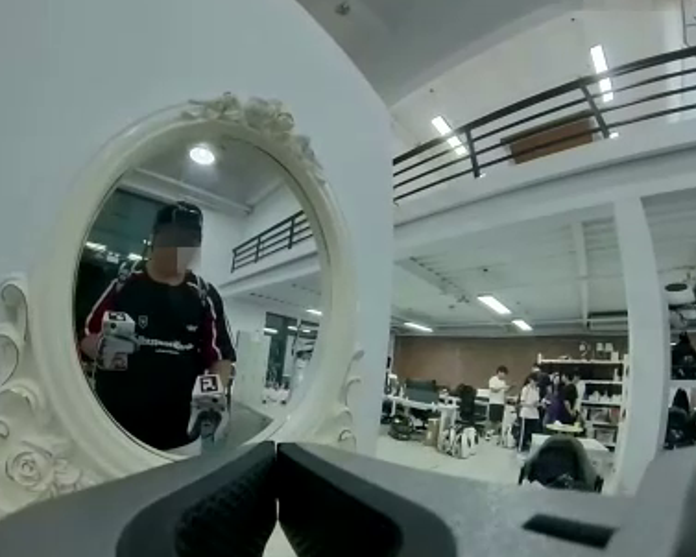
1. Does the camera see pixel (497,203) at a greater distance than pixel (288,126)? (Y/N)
Y
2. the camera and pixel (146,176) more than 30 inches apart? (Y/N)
N
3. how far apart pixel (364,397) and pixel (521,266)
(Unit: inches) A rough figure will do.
148 inches
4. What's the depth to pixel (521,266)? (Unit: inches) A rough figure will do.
142 inches
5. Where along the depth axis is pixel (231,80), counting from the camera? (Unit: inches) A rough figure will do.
18 inches
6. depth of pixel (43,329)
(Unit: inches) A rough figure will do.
8 inches
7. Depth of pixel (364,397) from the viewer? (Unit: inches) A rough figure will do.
24 inches
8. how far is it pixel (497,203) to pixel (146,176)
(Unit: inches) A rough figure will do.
112 inches
